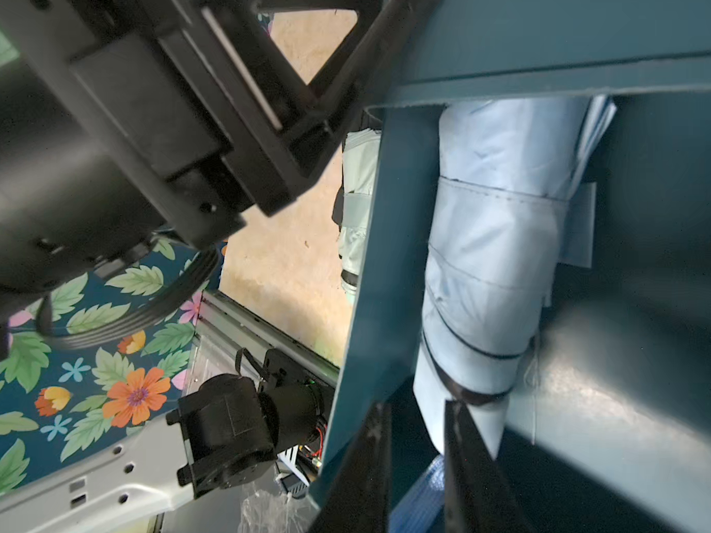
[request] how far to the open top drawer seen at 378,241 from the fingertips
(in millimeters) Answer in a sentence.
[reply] The distance from the fingertips to the open top drawer seen at 378,241 is 62 millimeters.
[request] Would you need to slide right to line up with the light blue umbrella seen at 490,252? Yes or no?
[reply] yes
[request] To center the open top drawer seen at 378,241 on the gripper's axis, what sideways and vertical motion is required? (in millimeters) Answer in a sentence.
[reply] The sideways and vertical offset from the gripper's axis to the open top drawer seen at 378,241 is 11 millimeters left and 20 millimeters up.
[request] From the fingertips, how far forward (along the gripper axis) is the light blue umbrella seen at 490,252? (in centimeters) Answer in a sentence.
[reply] Along the gripper's pointing direction, the light blue umbrella seen at 490,252 lies ahead of the fingertips by 3.5 centimeters.
